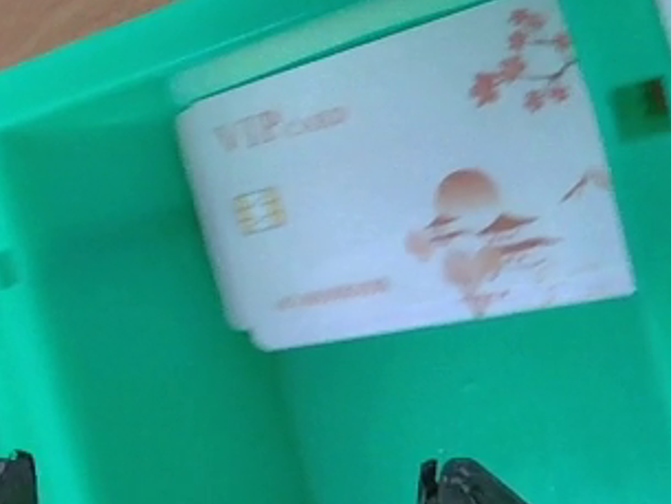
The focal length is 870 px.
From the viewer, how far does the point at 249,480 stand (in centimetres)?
20.6

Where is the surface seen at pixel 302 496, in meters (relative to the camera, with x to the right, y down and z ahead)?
(-0.009, 0.062, 0.226)

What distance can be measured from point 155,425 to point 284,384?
53 mm

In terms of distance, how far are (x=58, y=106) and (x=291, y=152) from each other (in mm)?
57

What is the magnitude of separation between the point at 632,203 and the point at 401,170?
0.230 ft

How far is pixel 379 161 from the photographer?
179 mm

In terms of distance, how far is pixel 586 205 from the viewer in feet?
0.545

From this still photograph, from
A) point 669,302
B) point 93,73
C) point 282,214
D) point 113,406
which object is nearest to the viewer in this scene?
point 669,302

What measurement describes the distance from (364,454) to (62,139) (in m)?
0.109

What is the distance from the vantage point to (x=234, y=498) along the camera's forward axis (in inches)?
7.86

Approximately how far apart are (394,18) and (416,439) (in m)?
0.105

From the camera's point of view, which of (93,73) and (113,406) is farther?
(113,406)

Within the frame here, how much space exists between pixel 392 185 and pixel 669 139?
0.075 meters

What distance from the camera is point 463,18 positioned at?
166 millimetres

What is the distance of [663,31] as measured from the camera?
107 millimetres

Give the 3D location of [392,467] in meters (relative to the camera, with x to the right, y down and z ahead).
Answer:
(0.013, 0.052, 0.219)

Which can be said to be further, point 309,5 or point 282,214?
point 282,214

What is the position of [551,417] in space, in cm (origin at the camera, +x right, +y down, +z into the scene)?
(4.7, 3.6, 20.1)

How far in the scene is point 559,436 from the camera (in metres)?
0.201

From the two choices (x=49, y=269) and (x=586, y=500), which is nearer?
(x=49, y=269)

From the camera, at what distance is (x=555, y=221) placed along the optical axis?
0.169m

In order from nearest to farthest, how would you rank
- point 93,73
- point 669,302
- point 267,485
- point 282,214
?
point 669,302 < point 93,73 < point 282,214 < point 267,485

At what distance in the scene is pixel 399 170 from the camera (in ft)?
0.584
